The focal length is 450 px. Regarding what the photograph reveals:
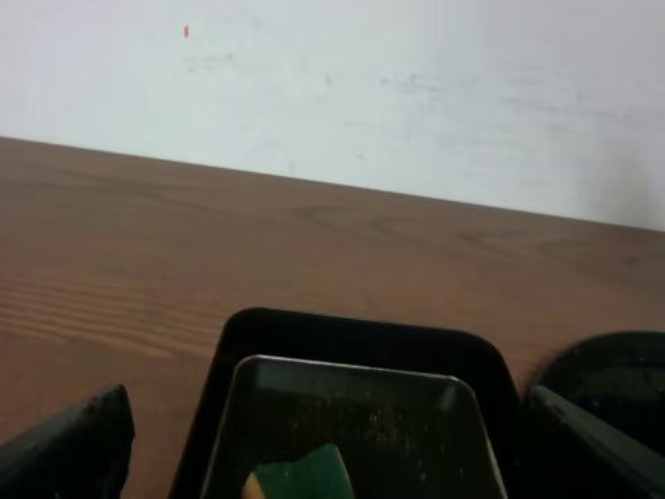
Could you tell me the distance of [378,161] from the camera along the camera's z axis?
1.954 feet

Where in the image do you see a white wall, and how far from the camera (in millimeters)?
(432, 97), 546 millimeters

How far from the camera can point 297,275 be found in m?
0.425

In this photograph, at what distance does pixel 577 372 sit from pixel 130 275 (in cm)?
37.6

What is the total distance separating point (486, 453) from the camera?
0.937 ft

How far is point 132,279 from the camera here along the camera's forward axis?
388 mm

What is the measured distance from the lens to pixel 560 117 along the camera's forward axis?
55.1 centimetres

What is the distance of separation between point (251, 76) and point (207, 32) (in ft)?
0.226

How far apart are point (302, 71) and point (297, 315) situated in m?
0.343

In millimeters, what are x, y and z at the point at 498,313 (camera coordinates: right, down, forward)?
(153, 60, 417)

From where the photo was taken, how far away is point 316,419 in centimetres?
29.1

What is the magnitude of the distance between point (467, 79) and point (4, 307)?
51.6cm

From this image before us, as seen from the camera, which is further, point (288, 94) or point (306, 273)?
point (288, 94)

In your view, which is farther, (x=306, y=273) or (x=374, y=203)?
(x=374, y=203)

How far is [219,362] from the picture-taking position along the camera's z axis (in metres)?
0.295

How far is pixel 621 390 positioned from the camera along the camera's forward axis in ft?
1.125

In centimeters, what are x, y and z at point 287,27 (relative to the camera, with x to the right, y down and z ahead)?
(-5.2, -25.4, 51.3)

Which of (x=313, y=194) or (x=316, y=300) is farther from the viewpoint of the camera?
(x=313, y=194)
